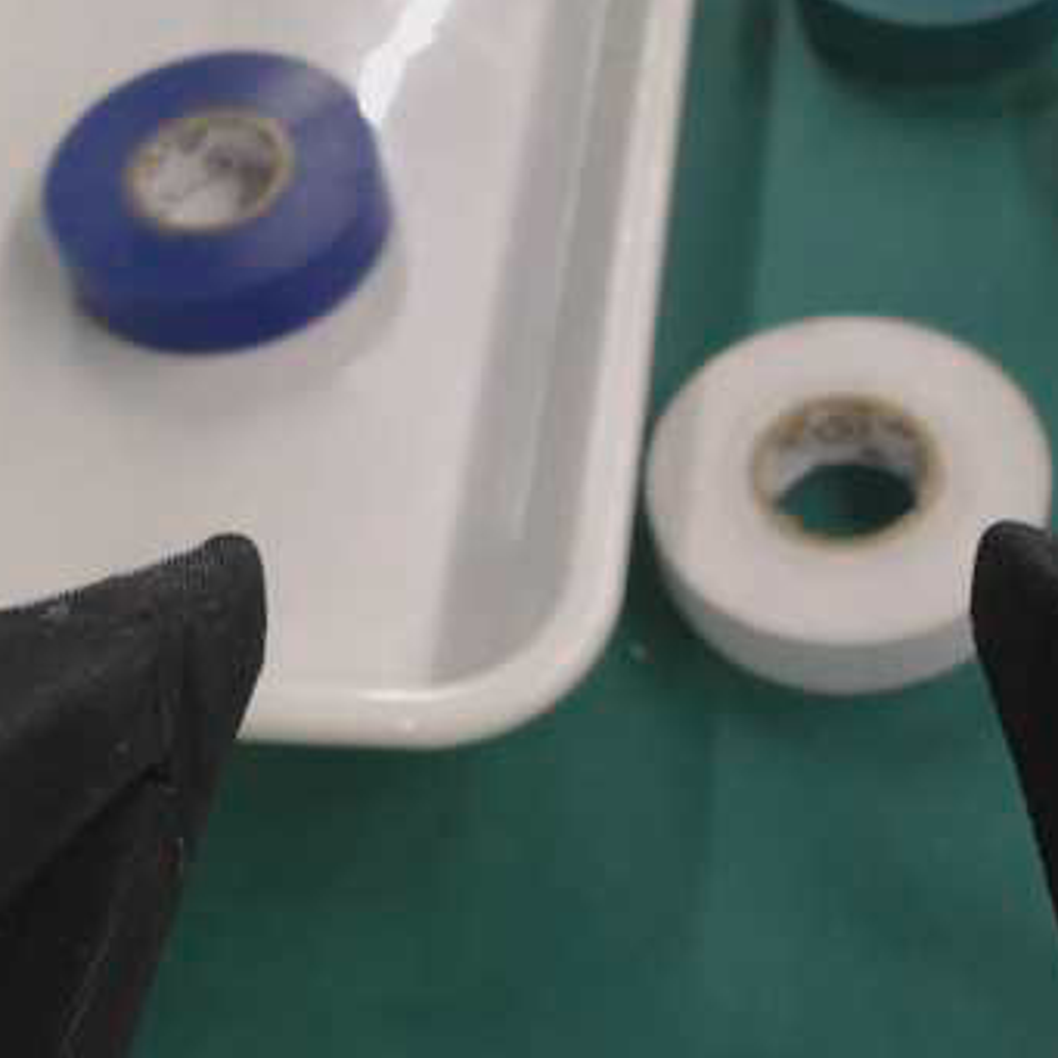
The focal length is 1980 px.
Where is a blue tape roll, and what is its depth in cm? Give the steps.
Pixel: (215, 190)
Edge pixels: (69, 263), (374, 140)
Size in pixels = sqrt((374 - 69)^2 + (263 - 140)^2) = 329 px
Actual size: about 7.1 cm
Depth = focal length * actual size / size in pixels = 1980 * 7.1 / 329 = 42.7 cm
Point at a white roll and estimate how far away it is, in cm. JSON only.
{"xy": [857, 615], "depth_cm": 35.6}
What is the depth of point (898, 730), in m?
0.363
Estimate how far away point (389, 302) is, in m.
0.435
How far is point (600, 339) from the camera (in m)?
0.376
